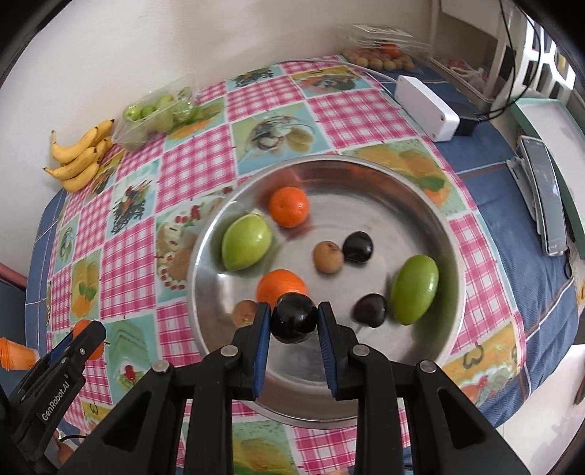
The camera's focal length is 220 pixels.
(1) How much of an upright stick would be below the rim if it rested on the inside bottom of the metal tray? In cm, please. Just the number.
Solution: 3.3
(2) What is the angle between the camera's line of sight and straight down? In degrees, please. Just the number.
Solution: 25
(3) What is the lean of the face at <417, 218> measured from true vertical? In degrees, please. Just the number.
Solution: 32
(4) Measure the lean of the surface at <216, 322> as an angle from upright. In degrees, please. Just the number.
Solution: 32
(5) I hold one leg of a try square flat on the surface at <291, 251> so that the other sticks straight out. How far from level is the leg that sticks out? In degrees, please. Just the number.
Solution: 89
